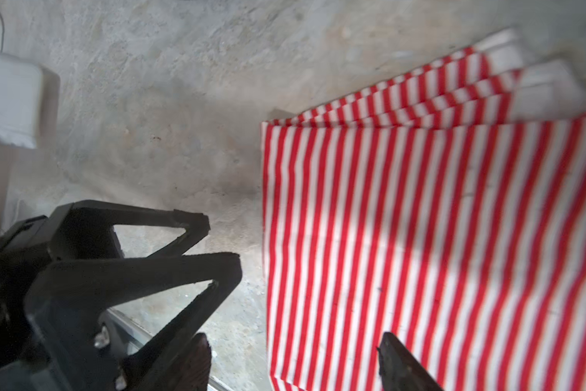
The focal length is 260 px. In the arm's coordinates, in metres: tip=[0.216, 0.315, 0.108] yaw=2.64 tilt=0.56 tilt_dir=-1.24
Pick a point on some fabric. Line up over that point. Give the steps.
Fabric: at (464, 227)
Going straight down, the gripper lands at: (342, 262)
Gap right in the image ≈ 0.070 m
Gap up in the image ≈ 0.030 m
Image right, in the arm's axes = (cos(yaw), sin(yaw)) = (cos(2.64), sin(2.64)) = (-0.877, 0.481)
Image up, in the arm's axes = (-sin(yaw), cos(yaw)) = (-0.481, -0.877)
Move = gap right * image right + gap up * image up = 0.070 * (-0.877, 0.481) + 0.030 * (-0.481, -0.877) = (-0.076, 0.007) m
New position = tip + move = (0.216, 0.315) + (-0.076, 0.007) = (0.140, 0.322) m
Distance to move = sqrt((-0.076)^2 + 0.007^2) = 0.076 m
Lined up before moving (within 0.02 m)? 0.076 >= 0.02, so no
